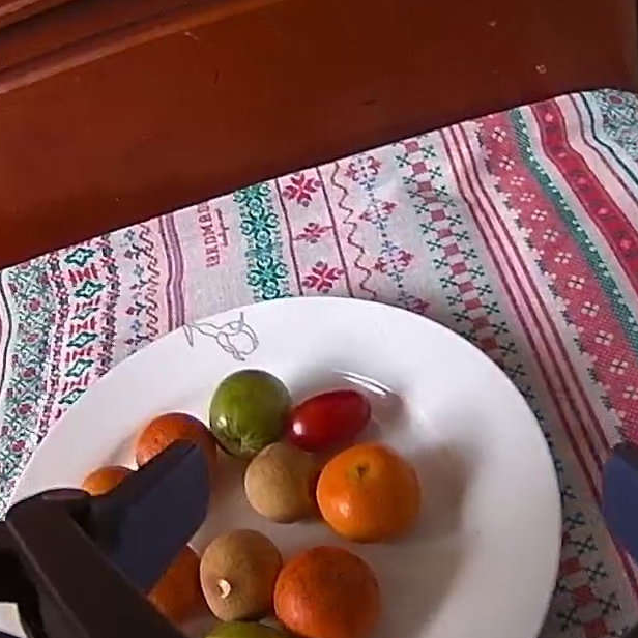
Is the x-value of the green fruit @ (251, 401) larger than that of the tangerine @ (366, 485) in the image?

No.

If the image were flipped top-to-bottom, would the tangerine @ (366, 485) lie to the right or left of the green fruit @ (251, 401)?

Right.

